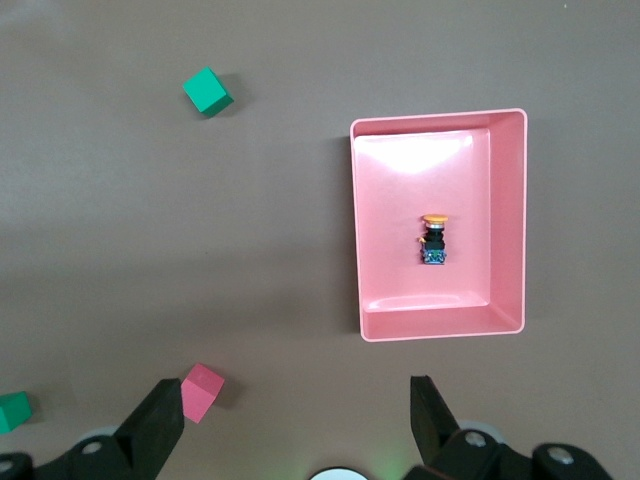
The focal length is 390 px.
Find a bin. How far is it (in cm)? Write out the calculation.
Pixel: (510, 221)
Opposite edges: (437, 115), (449, 336)
Size in pixels = sqrt((449 - 437)**2 + (336 - 115)**2) = 221 px
Actual size ~ 32.8 cm
Depth = focal length * actual size / size in pixels = 390 * 32.8 / 221 = 57.9 cm
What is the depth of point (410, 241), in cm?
65.2
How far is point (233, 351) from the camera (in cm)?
69.1
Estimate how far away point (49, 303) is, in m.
0.685
